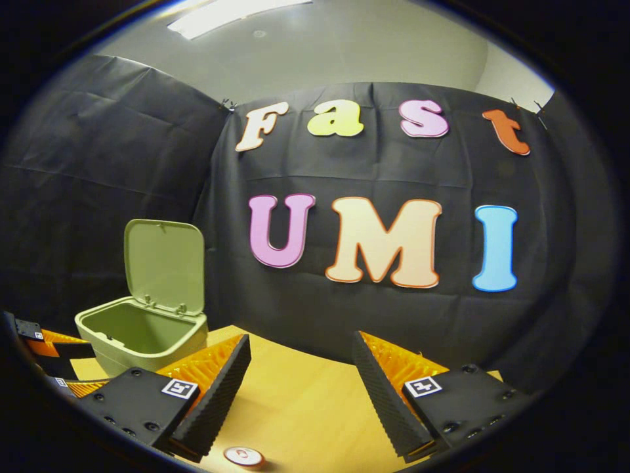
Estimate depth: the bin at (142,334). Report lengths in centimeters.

Approx. 25.7 centimeters.

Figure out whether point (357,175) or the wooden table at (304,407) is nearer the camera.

The wooden table at (304,407).

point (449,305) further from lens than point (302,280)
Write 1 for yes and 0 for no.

0

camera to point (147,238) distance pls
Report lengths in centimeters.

Approx. 26.1 centimeters.

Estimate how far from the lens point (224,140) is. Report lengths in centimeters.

Approx. 87.5 centimeters.

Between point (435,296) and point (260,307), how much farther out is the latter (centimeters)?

Approx. 23.0 centimeters.

